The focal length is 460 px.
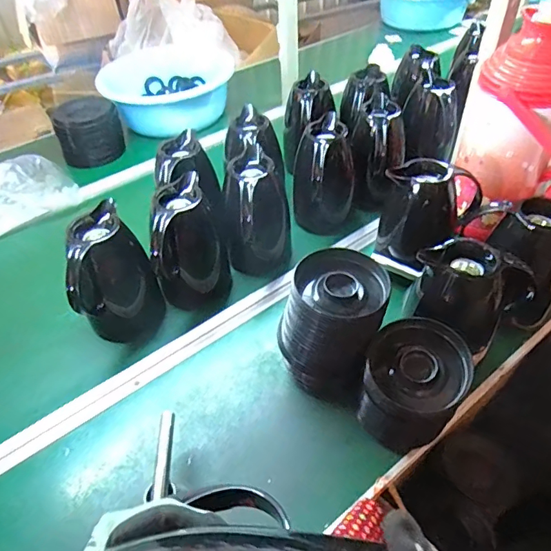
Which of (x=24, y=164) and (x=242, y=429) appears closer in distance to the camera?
(x=242, y=429)

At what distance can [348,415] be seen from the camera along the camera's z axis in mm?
664

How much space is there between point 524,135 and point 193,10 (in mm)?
1595

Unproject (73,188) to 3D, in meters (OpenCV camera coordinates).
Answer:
(-0.449, -0.193, 1.015)

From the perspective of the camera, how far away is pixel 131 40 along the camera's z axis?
6.297 feet

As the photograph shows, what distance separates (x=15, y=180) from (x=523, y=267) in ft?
3.497

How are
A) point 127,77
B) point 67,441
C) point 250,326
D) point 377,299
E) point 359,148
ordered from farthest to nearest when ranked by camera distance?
point 127,77, point 359,148, point 250,326, point 67,441, point 377,299

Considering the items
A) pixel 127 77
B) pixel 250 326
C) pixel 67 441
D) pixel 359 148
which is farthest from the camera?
pixel 127 77

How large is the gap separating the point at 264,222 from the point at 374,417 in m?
0.371

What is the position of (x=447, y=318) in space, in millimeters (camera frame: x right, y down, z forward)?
(234, 58, 619)

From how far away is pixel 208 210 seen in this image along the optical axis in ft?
2.571

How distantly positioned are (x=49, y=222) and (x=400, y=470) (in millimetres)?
812

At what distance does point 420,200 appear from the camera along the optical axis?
0.738m

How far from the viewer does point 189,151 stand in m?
0.834

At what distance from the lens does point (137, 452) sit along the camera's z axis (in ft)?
2.069

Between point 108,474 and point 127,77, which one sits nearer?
point 108,474

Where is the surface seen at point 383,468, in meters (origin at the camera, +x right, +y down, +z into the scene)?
(0.141, 0.252, 0.597)

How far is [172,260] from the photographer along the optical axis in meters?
0.757

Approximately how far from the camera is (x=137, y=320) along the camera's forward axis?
2.538ft

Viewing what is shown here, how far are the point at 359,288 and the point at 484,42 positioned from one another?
553mm

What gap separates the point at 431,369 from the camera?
22.19 inches

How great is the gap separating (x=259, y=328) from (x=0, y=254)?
0.558 m

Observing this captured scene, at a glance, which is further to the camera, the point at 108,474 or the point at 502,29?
the point at 502,29
